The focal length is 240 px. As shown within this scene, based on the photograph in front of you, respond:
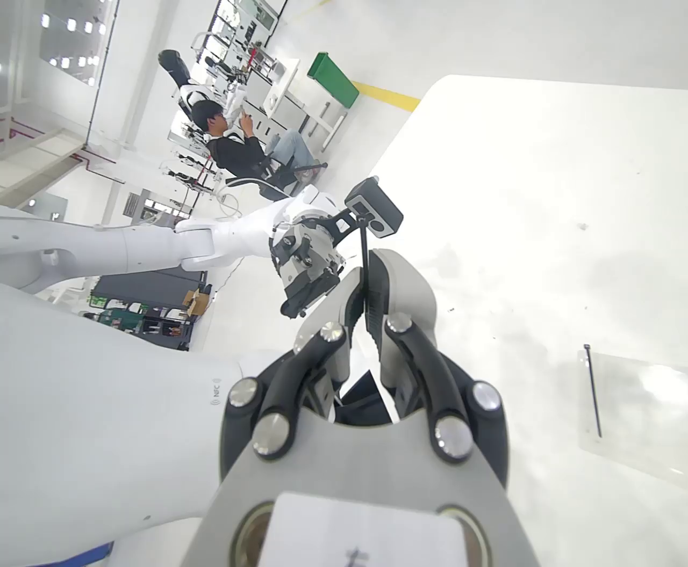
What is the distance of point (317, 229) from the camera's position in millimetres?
328

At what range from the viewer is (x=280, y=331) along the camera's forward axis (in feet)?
7.13

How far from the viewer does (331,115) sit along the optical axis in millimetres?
2774

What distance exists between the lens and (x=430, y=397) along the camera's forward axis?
0.213ft

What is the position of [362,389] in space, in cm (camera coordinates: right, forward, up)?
(-1.0, 85.6, -44.8)

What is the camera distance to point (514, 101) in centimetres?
44.6

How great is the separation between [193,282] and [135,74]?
13.791 feet

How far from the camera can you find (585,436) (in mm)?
258

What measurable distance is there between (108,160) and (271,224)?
23.129 feet

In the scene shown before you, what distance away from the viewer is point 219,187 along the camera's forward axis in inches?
182.16

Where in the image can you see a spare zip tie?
(593, 389)

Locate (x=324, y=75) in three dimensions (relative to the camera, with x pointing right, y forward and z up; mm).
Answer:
(-377, 2237, 1767)

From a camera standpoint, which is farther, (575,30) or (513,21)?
(513,21)

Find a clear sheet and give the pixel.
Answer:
(638, 409)

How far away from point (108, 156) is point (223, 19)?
3.56 m

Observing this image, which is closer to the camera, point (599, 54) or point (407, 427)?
point (407, 427)

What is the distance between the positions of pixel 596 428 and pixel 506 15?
6.880 ft

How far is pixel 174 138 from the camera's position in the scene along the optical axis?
4844 mm
